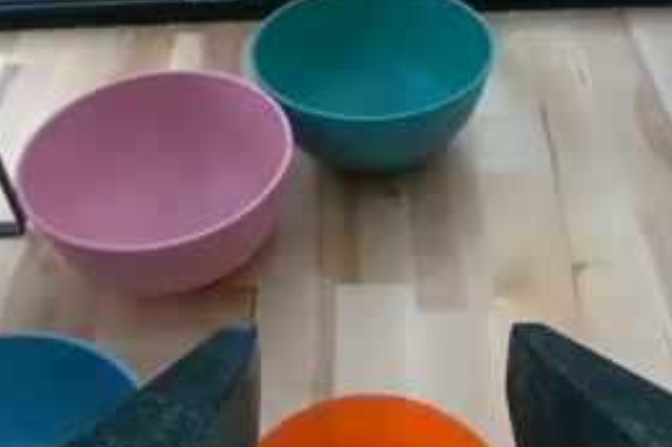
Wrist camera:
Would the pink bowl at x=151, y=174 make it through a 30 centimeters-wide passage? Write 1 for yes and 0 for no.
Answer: 1
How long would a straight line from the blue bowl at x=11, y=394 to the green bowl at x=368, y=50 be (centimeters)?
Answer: 33 centimeters
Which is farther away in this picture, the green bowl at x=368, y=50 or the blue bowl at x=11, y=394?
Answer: the green bowl
